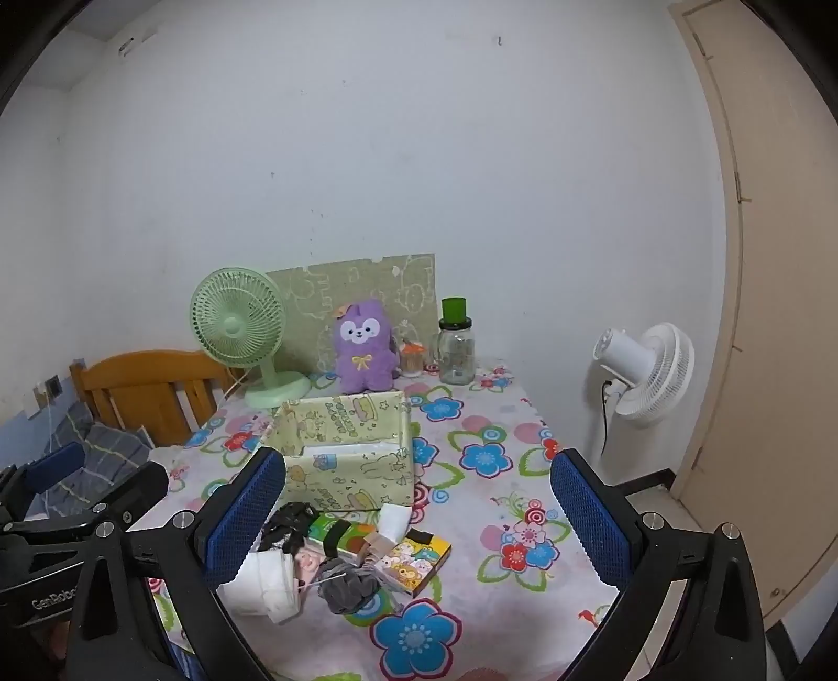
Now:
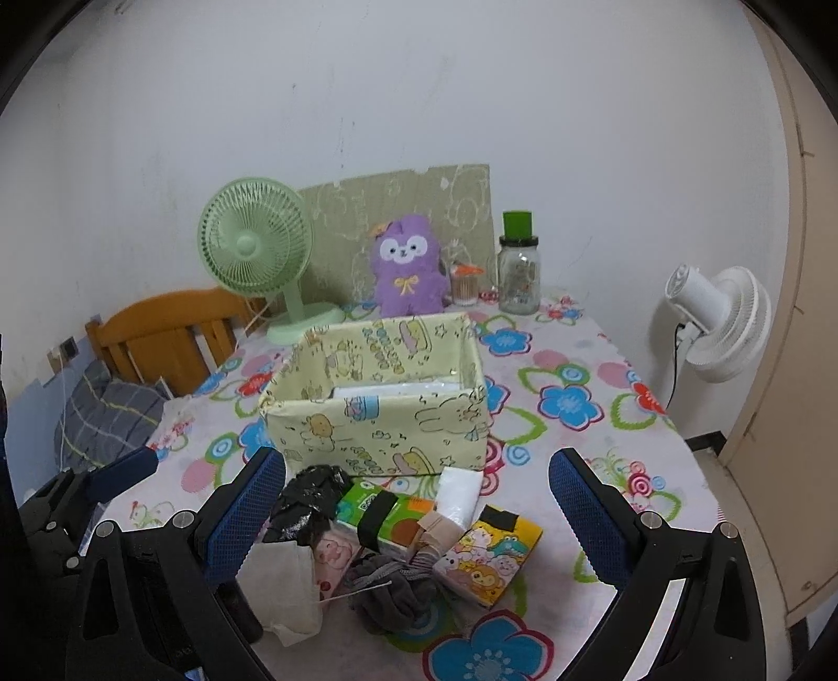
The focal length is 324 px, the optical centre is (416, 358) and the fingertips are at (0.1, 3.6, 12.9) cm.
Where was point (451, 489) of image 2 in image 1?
[388, 518]
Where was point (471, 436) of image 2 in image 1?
[401, 481]
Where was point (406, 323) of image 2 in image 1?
[358, 400]
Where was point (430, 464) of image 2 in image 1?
[374, 501]
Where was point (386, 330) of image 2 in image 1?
[343, 404]
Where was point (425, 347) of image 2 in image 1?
[372, 417]
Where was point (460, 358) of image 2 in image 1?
[398, 425]
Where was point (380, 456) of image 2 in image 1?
[338, 495]
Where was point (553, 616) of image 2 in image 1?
[462, 603]
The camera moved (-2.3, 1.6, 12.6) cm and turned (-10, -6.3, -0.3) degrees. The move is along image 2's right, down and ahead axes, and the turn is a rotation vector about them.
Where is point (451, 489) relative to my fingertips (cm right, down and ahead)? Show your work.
Match in image 1: (388, 518)
Lens distortion: too large to triangulate
Depth ≈ 25.1 cm
Right of the camera ≈ 2.9 cm
Down from the camera ≈ 10.8 cm
From the fingertips = (right, down, depth) − fingertips = (2.9, 10.8, 25.1) − (0.1, 3.6, 12.9) = (2.8, 7.2, 12.2) cm
Would closing now pinch that exact spot? no
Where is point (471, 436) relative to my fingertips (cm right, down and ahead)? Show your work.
Match in image 1: (401, 481)
Lens distortion: too large to triangulate
Depth ≈ 25.8 cm
Right of the camera ≈ 4.5 cm
Down from the camera ≈ 6.4 cm
From the fingertips = (right, down, depth) − fingertips = (4.5, 6.4, 25.8) − (0.1, 3.6, 12.9) = (4.4, 2.8, 12.9) cm
Would closing now pinch that exact spot? no
